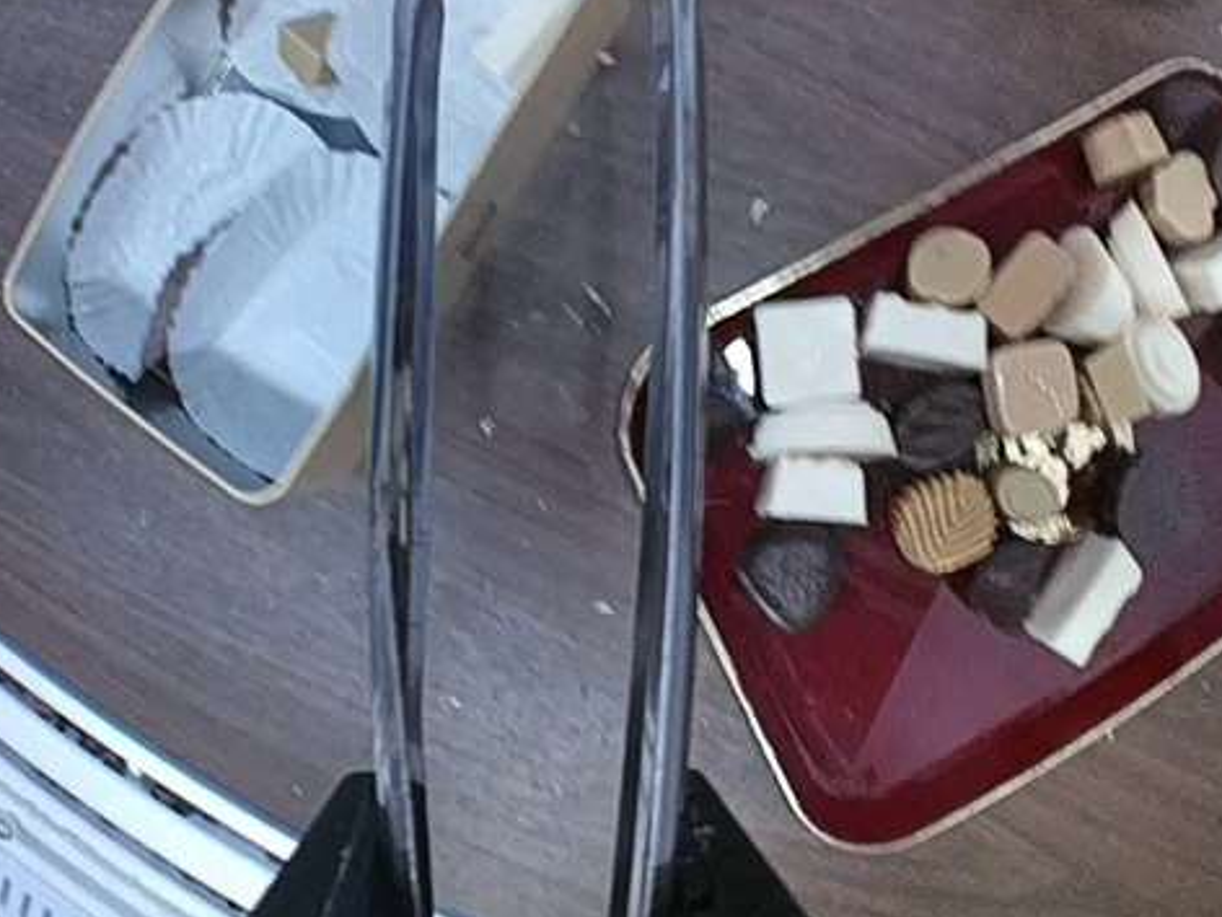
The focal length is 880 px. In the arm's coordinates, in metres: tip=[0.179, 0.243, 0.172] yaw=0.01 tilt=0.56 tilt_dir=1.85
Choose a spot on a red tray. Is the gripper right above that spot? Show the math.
Red tray: at (907, 713)
Spot straight below the gripper: (614, 591)
Gap right in the picture ≈ 0.090 m
Gap up in the picture ≈ -0.043 m
Picture right, in the arm's axes = (cos(yaw), sin(yaw)) = (cos(0.01), sin(0.01)) = (1.000, 0.010)
Picture up, in the arm's axes = (-sin(yaw), cos(yaw)) = (-0.010, 1.000)
Move = gap right × picture right + gap up × picture up = 0.090 × (1.000, 0.010) + (-0.043) × (-0.010, 1.000) = (0.090, -0.042) m
Goal = tip + move = (0.179, 0.243) + (0.090, -0.042) = (0.269, 0.201) m
Distance to move = √(0.090² + (-0.042)²) = 0.099 m
Lined up (within 0.02 m)? 0.099 ≥ 0.02, so no
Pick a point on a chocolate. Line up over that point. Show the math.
Chocolate: at (793, 563)
Spot straight below the gripper: (614, 591)
Gap right in the picture ≈ 0.050 m
Gap up in the picture ≈ 0.009 m
Picture right, in the arm's axes = (cos(yaw), sin(yaw)) = (cos(0.01), sin(0.01)) = (1.000, 0.010)
Picture up, in the arm's axes = (-sin(yaw), cos(yaw)) = (-0.010, 1.000)
Move = gap right × picture right + gap up × picture up = 0.050 × (1.000, 0.010) + 0.009 × (-0.010, 1.000) = (0.050, 0.009) m
Goal = tip + move = (0.179, 0.243) + (0.050, 0.009) = (0.229, 0.252) m
Distance to move = √(0.050² + 0.009²) = 0.051 m
Lined up before moving (within 0.02 m)? 0.051 ≥ 0.02, so no
